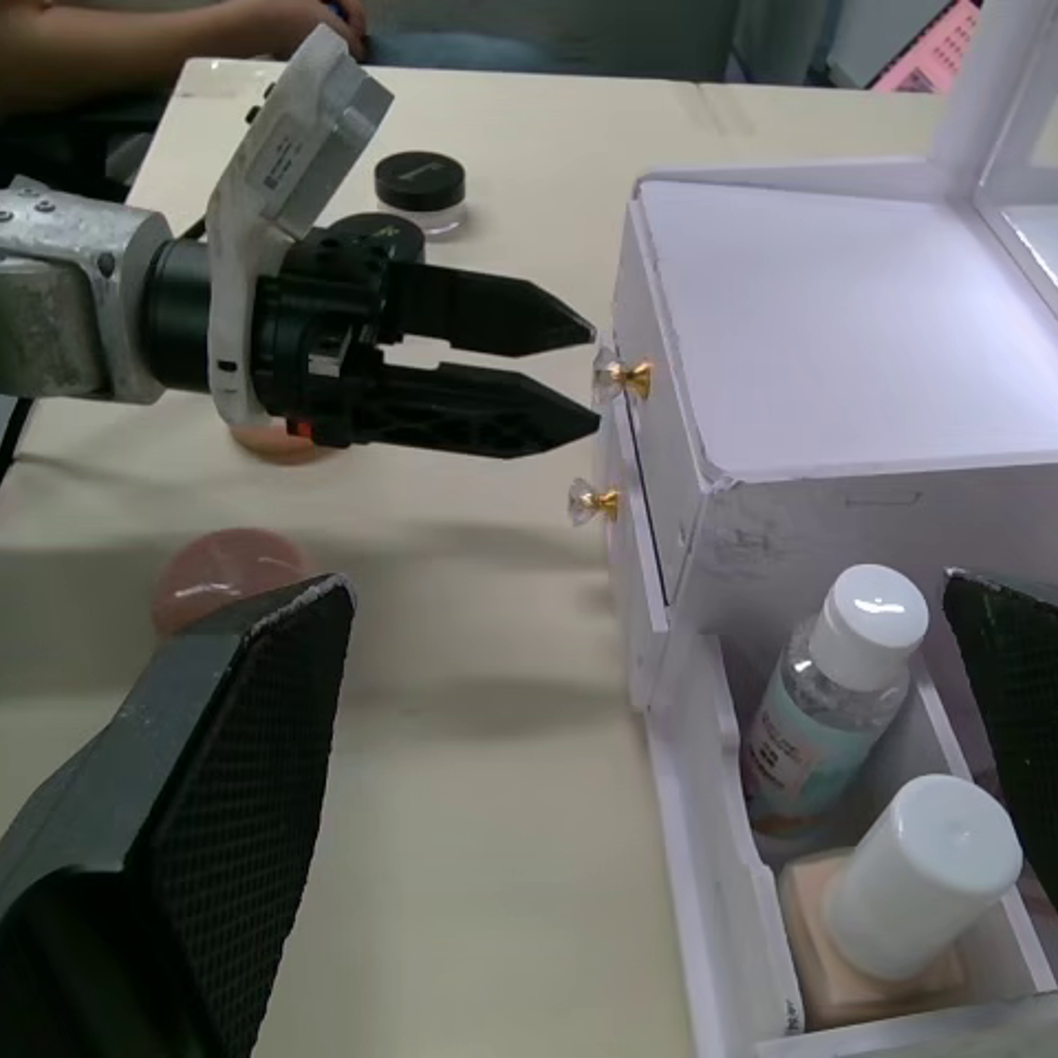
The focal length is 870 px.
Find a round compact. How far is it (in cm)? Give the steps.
Pixel: (419, 181)
Opposite edges: (378, 193), (463, 193)
Span in pixels = 463 - 378 = 85 px
Actual span ≈ 4.8 cm
Depth = focal length · actual span / span in pixels = 870 · 4.8 / 85 = 49.1 cm
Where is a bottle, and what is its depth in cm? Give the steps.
Pixel: (840, 682)
Opposite edges: (771, 675), (883, 731)
Span in pixels = √((883 - 771)² + (731 - 675)²) = 125 px
Actual span ≈ 2.9 cm
Depth = focal length · actual span / span in pixels = 870 · 2.9 / 125 = 20.2 cm
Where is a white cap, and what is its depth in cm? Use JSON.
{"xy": [933, 865], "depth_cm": 15.4}
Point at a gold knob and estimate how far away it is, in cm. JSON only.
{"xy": [585, 501], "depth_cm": 31.6}
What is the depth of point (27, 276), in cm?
23.8
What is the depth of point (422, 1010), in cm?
22.0
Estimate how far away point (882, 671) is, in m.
0.19
